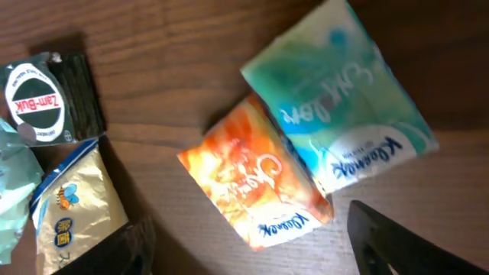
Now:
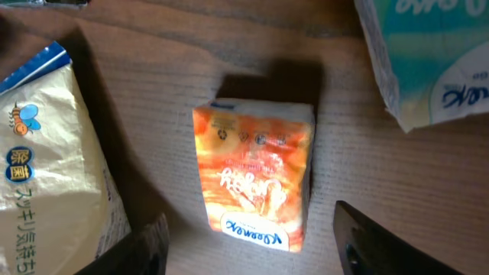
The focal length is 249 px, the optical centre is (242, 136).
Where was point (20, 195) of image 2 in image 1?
[61, 259]
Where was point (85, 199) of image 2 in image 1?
hidden
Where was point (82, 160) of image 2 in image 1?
[109, 220]
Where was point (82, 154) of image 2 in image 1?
[110, 215]
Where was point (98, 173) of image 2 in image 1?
hidden
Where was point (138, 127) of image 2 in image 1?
[149, 190]
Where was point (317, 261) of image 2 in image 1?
out of view
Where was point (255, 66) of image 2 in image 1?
hidden
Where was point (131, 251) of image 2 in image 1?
on the gripper
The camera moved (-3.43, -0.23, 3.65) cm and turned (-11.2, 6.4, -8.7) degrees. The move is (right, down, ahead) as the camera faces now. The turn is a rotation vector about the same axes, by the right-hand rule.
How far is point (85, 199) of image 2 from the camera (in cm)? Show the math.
In image 1: hidden, so can't triangulate
Estimated depth ≈ 14.8 cm
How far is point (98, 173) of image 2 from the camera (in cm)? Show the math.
In image 1: hidden, so can't triangulate
Estimated depth ≈ 15.3 cm
